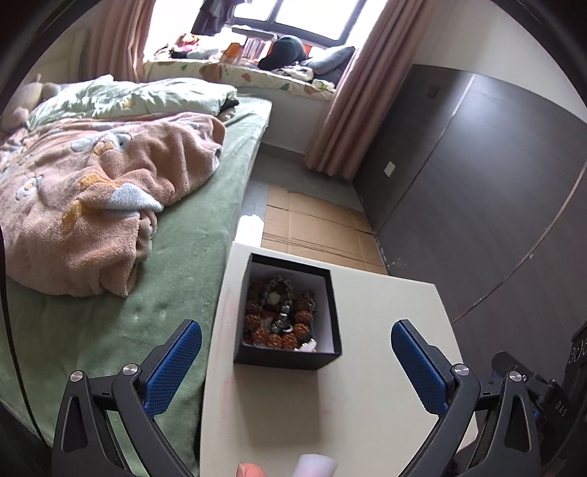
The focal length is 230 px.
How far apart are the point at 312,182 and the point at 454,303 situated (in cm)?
122.3

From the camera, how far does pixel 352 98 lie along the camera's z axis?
1198 millimetres

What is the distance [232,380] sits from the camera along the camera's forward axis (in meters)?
0.206

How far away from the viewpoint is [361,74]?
1.069 metres

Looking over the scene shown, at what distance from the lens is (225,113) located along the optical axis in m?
0.703

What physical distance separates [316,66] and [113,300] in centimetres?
192.0

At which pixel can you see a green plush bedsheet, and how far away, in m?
(190,235), 0.318 m

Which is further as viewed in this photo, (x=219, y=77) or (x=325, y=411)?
(x=219, y=77)

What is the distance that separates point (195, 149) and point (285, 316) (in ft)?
1.187

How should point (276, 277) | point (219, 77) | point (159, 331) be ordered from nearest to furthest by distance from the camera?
1. point (159, 331)
2. point (276, 277)
3. point (219, 77)

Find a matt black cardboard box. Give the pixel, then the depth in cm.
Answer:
(289, 358), 20.8 cm

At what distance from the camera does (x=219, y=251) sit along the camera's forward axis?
32.6cm

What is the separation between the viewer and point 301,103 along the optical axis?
135.4 cm

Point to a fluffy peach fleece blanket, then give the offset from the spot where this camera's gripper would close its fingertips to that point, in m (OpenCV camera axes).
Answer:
[109, 206], offset (-0.233, -0.097, 0.077)

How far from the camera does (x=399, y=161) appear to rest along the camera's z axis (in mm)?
1198

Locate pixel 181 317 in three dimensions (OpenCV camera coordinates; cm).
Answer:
(-13.3, 7.3, 23.4)

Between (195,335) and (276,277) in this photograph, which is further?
(276,277)

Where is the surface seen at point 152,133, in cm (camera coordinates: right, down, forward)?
(-28.2, -24.2, 33.1)

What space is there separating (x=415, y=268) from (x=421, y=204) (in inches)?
12.41

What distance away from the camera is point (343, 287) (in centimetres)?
35.5
